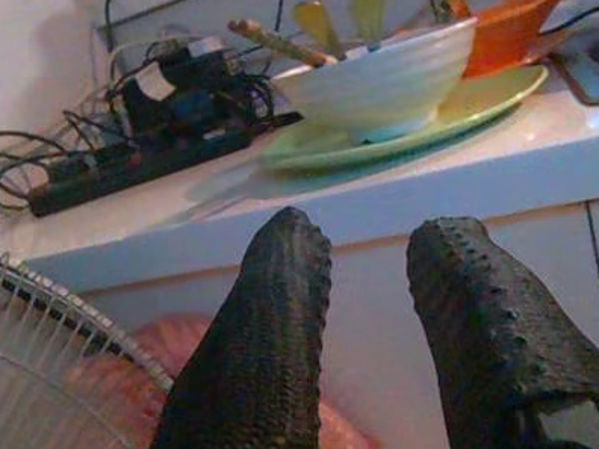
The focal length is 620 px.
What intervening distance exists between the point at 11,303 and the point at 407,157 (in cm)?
24.6

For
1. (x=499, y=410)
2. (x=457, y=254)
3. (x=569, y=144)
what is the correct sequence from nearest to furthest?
(x=499, y=410) < (x=457, y=254) < (x=569, y=144)

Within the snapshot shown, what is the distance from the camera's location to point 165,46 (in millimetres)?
910

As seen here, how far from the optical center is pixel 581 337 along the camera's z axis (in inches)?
2.60

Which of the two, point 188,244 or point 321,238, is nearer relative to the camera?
point 321,238

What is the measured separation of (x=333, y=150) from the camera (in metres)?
0.443

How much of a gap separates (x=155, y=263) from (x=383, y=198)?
17.2cm

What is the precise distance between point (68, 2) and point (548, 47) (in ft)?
2.270

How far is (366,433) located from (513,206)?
0.688ft

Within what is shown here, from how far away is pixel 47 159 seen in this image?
76.3 centimetres

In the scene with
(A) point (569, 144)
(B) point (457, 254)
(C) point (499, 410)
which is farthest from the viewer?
(A) point (569, 144)

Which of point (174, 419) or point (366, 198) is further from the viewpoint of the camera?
point (366, 198)

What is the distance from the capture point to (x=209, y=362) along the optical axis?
6.9cm

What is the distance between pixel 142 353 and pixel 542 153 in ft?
0.878

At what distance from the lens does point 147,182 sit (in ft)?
2.165

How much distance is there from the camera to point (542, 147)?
32.6cm

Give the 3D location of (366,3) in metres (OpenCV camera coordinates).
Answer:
(0.038, -0.124, 0.336)

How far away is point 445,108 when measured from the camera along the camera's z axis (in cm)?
46.0

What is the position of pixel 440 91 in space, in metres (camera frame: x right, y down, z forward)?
(0.099, -0.093, 0.422)

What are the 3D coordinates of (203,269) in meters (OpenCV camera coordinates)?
(-0.066, 0.031, 0.424)

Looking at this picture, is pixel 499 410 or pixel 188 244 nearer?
pixel 499 410

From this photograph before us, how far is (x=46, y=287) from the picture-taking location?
355mm

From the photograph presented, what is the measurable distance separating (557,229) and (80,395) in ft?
0.943
